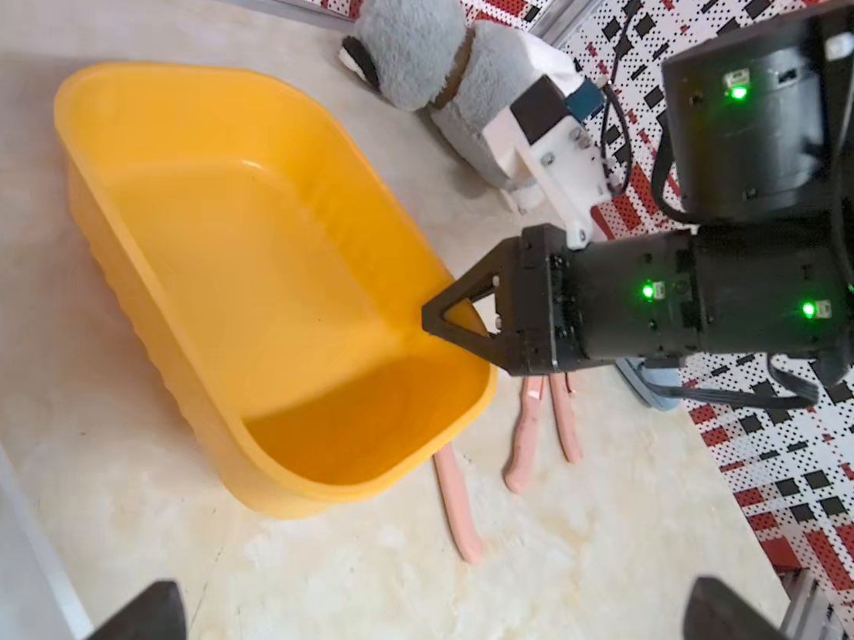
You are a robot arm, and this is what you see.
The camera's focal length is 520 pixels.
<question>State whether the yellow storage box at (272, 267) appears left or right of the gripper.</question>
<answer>left</answer>
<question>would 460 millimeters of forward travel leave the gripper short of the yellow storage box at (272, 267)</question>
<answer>no</answer>
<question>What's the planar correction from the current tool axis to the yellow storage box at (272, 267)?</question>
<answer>left by 102 millimeters, down by 41 millimeters</answer>
